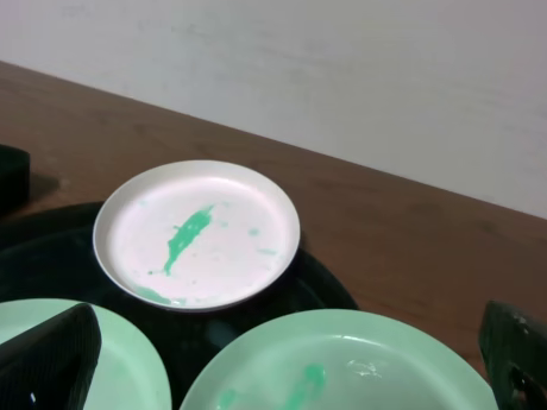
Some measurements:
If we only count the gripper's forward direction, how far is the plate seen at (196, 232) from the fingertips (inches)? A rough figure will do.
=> 10 in.
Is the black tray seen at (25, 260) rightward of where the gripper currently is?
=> No.
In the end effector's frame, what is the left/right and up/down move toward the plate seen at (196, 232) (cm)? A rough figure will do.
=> 8 cm to the left, 11 cm down.
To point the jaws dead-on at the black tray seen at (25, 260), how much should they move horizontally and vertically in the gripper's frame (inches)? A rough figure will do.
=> 9 in to the left, 4 in down.
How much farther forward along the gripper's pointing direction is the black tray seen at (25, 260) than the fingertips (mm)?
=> 196 mm.
